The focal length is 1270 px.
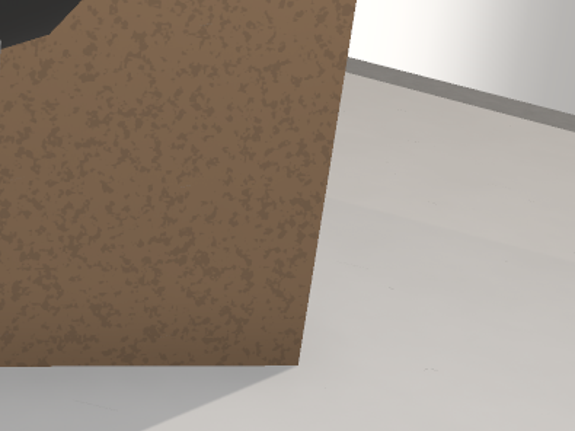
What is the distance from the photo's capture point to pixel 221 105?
1.635 ft

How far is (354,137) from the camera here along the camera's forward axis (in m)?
0.927

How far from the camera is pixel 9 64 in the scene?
1.539 ft

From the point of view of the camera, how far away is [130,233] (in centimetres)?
50.6

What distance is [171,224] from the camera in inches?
20.08

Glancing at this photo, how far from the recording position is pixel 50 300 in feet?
1.662

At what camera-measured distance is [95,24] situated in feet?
1.551

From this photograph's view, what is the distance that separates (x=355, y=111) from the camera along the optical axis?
100.4 cm

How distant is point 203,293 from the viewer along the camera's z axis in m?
0.525
